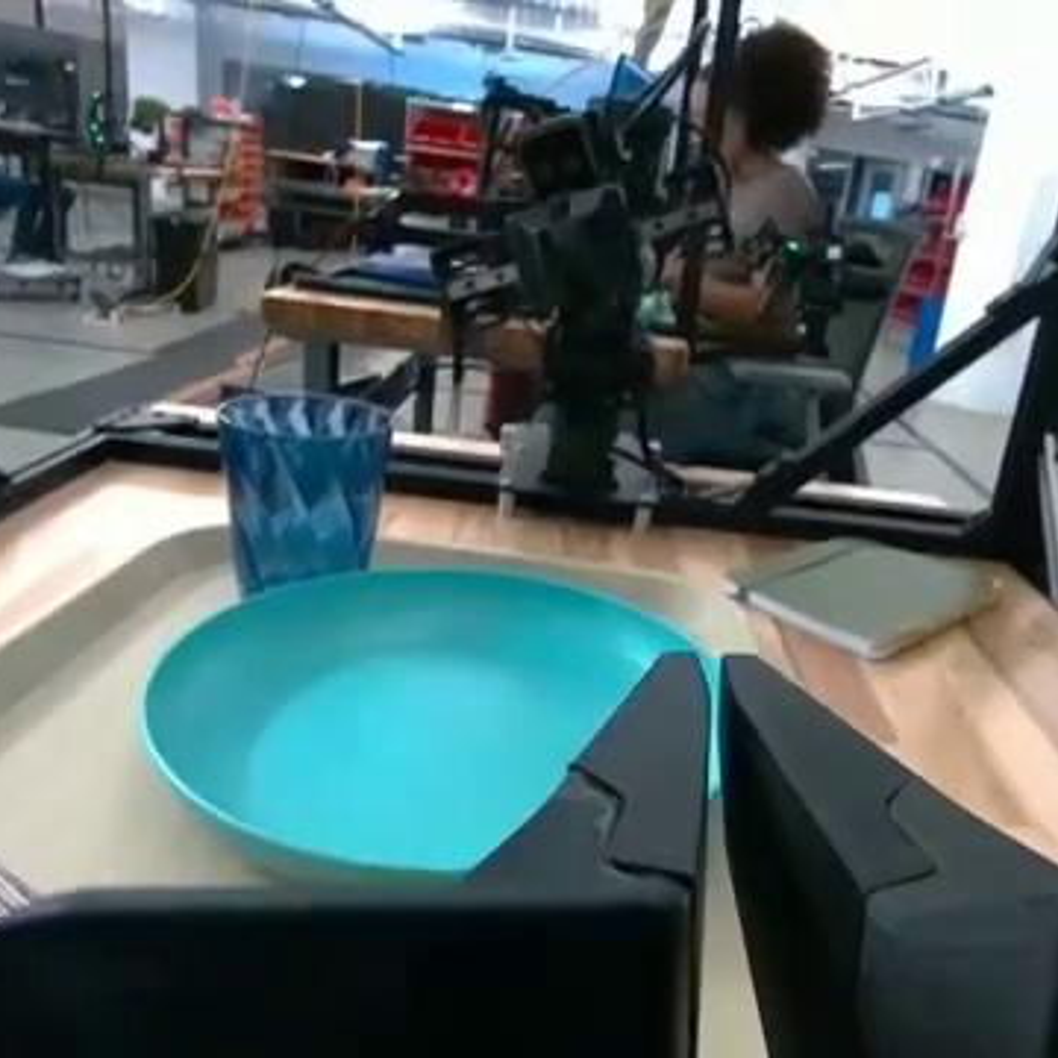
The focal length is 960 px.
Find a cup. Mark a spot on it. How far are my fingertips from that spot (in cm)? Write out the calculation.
Where the fingertips would meet: at (735, 702), depth ≈ 11.0 cm
Cup: at (304, 439), depth ≈ 46.9 cm
Forward = object depth - fingertip depth = 46.9 - 11.0 = 35.9 cm
Right of the fingertips ≈ -17.9 cm
Down from the fingertips ≈ -6.7 cm
Distance = √(forward² + right² + down²) = √(35.9² + (-17.9)² + (-6.7)²) = 40.7 cm
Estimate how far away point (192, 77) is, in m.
4.912
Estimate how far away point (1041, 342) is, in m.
0.727
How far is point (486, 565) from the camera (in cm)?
60.2
